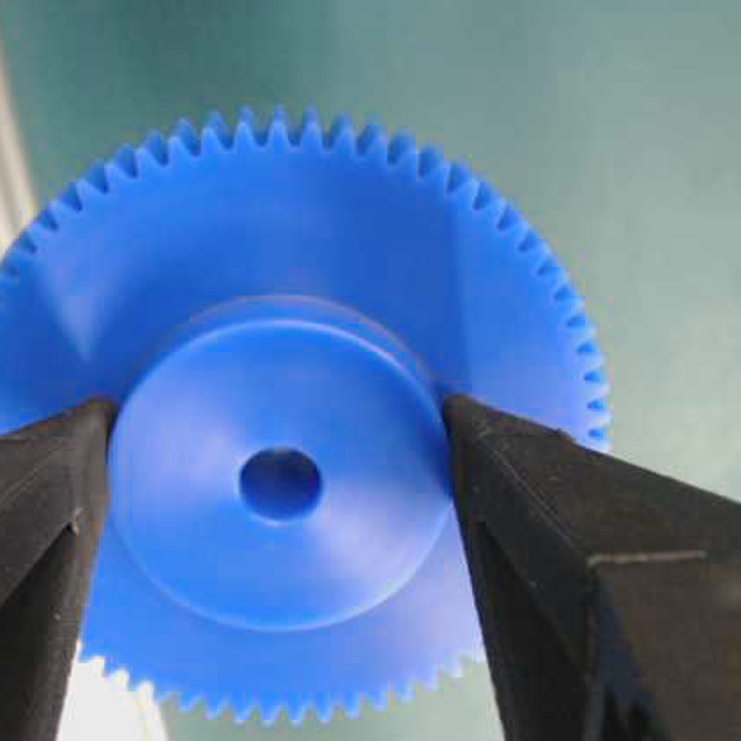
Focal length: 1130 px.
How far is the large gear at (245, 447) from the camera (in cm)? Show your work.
Physical span ≈ 9.1 cm
Opposite edges: (113, 669), (425, 147)
Span in the image = √((425 − 113)² + (669 − 147)²) = 608 px
Distance from the camera = focal length × physical span ÷ span in the image = 1130 × 9.1 ÷ 608 = 16.9 cm
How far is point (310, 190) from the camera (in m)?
0.155
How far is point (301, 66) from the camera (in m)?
0.255
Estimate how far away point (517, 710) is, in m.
0.135
